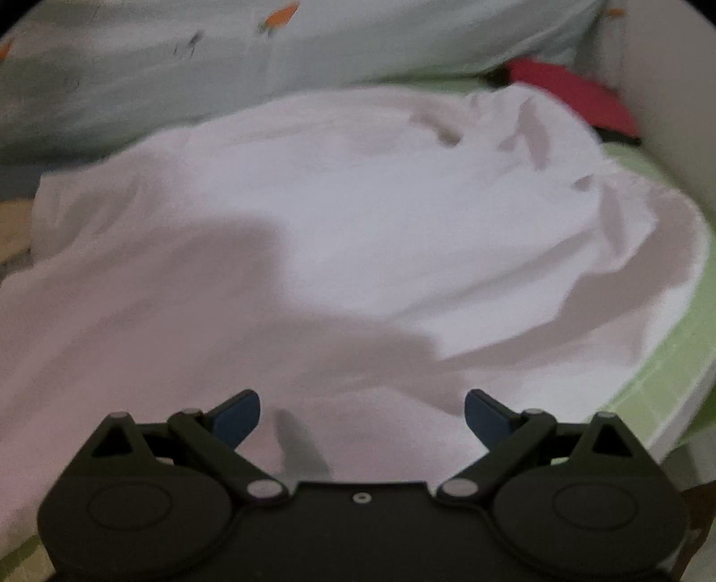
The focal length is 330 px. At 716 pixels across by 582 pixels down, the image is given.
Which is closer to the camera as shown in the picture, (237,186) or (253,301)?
(253,301)

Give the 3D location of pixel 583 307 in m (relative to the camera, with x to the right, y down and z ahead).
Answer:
(0.177, -0.003, 0.228)

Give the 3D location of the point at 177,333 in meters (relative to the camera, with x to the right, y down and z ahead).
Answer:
(-0.129, 0.016, 0.202)

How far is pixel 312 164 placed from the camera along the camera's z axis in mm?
316

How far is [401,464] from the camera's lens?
0.538ft

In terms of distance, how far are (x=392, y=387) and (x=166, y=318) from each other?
165 millimetres

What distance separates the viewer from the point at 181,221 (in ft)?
0.89

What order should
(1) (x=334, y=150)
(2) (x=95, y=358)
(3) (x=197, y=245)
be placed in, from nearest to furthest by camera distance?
(2) (x=95, y=358) → (3) (x=197, y=245) → (1) (x=334, y=150)

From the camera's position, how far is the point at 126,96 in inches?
12.81

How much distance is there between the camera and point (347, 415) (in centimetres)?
17.8

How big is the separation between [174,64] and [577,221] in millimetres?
561

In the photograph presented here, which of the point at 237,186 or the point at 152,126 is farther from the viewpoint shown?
the point at 152,126

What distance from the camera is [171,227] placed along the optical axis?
26.8cm

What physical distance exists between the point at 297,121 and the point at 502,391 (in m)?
0.42

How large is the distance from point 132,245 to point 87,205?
176 millimetres

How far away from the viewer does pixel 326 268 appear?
0.771ft

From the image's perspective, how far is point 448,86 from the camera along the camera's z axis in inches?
21.01
